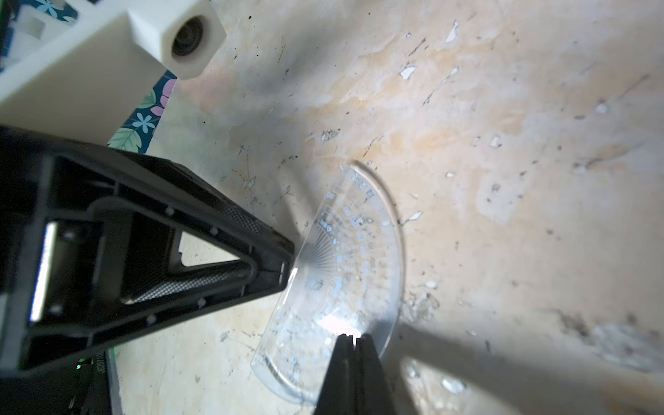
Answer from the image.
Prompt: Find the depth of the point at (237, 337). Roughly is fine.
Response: 148 mm

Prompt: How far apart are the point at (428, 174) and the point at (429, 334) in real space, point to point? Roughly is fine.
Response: 53 mm

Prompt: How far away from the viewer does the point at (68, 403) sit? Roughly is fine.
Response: 268 mm

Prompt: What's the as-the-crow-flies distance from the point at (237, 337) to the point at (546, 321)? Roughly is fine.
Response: 143 mm

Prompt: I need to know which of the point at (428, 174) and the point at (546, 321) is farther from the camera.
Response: the point at (428, 174)

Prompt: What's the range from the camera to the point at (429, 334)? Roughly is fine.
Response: 82 mm

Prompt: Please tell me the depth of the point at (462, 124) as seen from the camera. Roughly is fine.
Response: 91 mm

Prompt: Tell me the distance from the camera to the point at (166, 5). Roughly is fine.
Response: 88 mm

